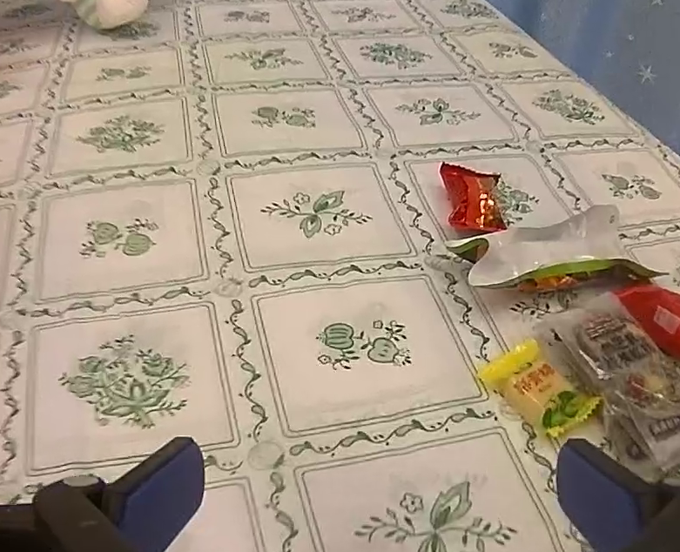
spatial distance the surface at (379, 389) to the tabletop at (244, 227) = 113 millimeters
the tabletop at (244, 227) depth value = 320 millimeters
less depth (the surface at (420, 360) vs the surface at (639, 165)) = the surface at (420, 360)
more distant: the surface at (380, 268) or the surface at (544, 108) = the surface at (544, 108)
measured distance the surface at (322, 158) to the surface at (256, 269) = 95 millimeters
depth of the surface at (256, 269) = 299 millimeters
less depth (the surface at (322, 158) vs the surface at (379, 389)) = the surface at (379, 389)
